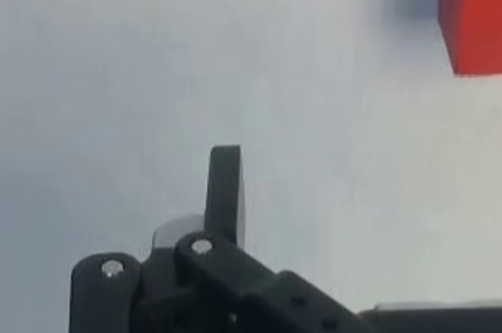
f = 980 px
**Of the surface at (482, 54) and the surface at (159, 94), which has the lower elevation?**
the surface at (159, 94)

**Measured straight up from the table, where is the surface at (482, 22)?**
0.052 metres

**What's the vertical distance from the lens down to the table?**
0.360 metres

